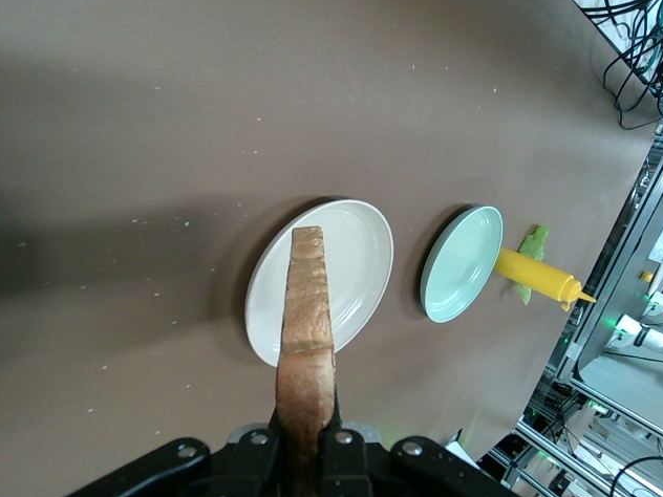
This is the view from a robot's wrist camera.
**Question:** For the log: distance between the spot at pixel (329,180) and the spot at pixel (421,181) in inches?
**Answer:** roughly 6.0 inches

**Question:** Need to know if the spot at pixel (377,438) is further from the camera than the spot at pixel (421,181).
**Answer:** nope

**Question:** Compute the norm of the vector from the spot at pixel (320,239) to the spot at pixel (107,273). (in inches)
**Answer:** roughly 7.2 inches

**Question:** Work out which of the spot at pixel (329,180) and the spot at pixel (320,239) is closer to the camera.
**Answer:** the spot at pixel (320,239)

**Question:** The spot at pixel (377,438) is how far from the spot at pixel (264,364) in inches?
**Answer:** roughly 13.0 inches

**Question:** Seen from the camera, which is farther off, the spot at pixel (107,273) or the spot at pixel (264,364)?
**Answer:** the spot at pixel (264,364)

